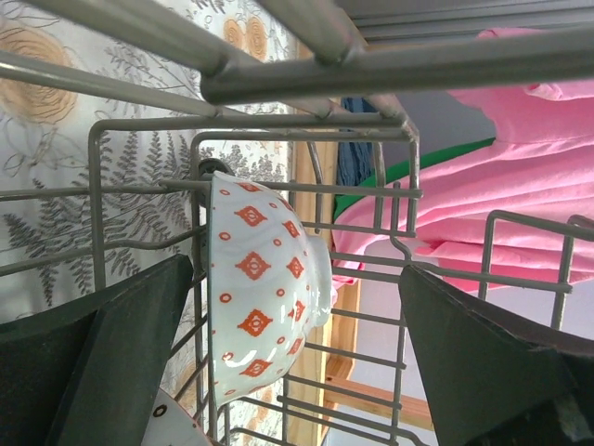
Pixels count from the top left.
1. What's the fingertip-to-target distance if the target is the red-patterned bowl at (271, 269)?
The fingertips are 1.0 cm from the red-patterned bowl at (271, 269).
